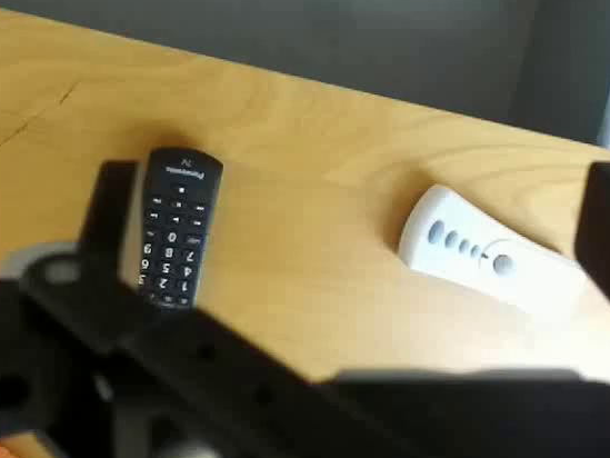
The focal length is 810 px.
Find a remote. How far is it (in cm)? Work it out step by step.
Pixel: (460, 246)
Edge pixels: (409, 217), (576, 301)
Size in pixels = √((576 − 409)² + (301 − 217)²) = 187 px
Physical size ≈ 13.1 cm
Distance = focal length × physical size ÷ size in pixels = 810 × 13.1 ÷ 187 = 56.7 cm
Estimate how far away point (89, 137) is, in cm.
55.3
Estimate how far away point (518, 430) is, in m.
0.088
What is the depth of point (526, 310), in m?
0.596
